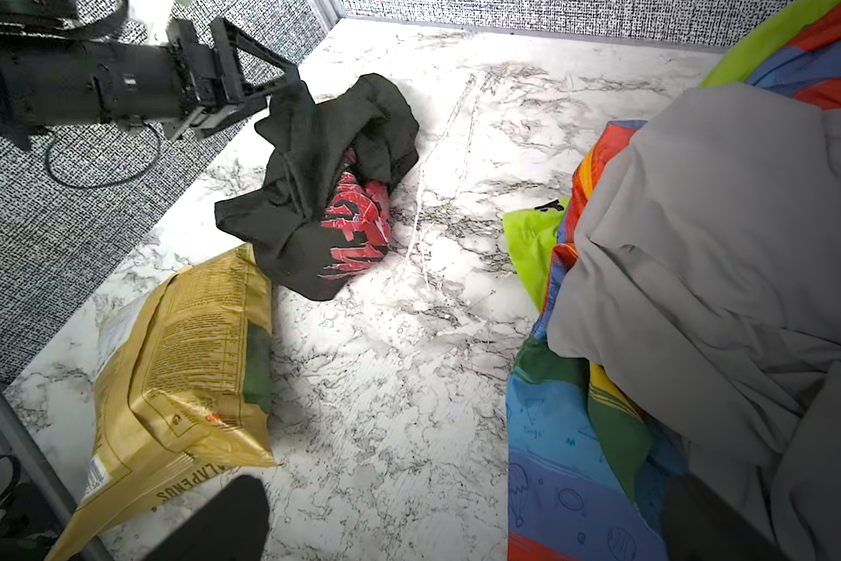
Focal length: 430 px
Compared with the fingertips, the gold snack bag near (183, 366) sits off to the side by 23 cm left.
